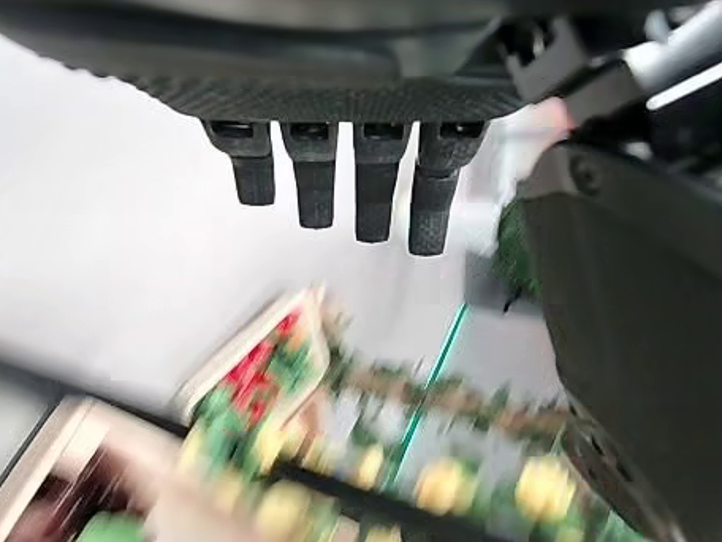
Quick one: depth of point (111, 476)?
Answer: 38.1cm.
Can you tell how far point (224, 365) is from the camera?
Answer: 108.0cm.
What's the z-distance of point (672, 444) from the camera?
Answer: 7.8cm.
